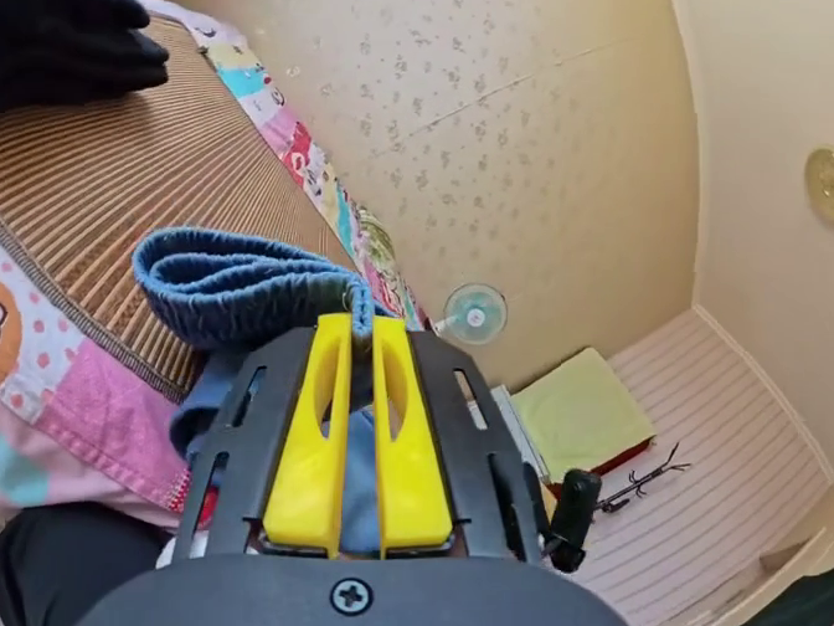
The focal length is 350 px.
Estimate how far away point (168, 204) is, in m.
0.372
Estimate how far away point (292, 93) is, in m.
1.303
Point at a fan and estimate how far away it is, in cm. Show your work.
Pixel: (475, 313)
Opposite edges: (447, 300), (501, 330)
Size in the image = √((501 − 447)² + (330 − 300)²) = 62 px
Real size ≈ 33.7 cm
Depth = focal length × real size / size in the image = 350 × 33.7 / 62 = 190.2 cm
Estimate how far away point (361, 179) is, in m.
1.583
